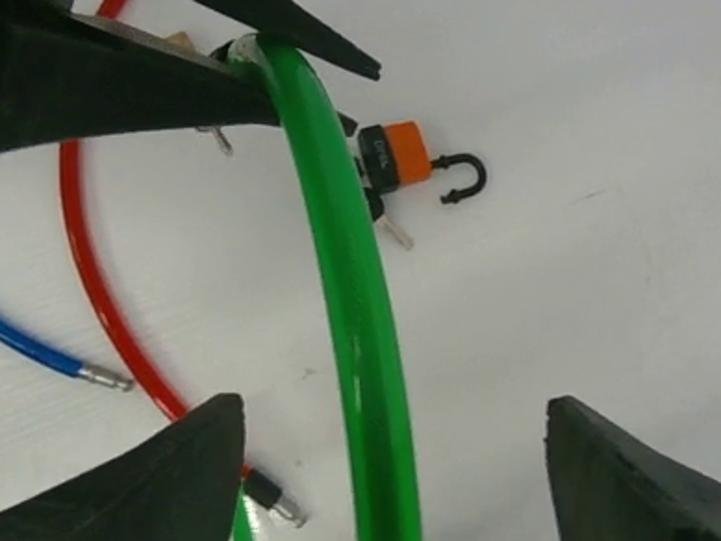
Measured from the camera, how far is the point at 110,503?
0.089m

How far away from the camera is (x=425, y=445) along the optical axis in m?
0.485

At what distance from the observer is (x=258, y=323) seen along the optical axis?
49.5 cm

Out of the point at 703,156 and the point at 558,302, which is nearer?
the point at 558,302

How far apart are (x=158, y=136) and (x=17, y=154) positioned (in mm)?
94

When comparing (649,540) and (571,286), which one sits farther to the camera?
(571,286)

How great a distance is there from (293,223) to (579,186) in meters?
0.212

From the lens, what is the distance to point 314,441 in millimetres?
480

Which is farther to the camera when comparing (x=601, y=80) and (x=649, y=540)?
(x=601, y=80)

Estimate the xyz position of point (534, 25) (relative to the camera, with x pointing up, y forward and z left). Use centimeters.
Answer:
(18.8, 56.4, -13.4)

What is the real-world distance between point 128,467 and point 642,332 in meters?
0.475

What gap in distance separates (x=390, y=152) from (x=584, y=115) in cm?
16.0

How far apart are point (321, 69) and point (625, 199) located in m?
0.244

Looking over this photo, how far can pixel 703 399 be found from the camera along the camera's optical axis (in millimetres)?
507

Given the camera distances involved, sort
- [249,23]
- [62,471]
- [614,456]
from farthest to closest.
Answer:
[62,471] → [249,23] → [614,456]

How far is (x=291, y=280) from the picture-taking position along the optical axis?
503 mm

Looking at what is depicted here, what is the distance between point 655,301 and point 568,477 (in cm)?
45.2

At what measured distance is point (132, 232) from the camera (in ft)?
1.649

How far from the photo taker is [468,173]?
1.740 ft

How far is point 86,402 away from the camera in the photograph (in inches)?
18.68

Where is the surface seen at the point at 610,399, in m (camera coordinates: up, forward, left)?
(-0.091, 0.502, -0.178)

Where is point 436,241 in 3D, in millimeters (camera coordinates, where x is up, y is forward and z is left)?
(20, 518, -55)

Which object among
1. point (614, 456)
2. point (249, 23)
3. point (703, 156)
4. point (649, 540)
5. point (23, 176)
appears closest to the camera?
point (649, 540)
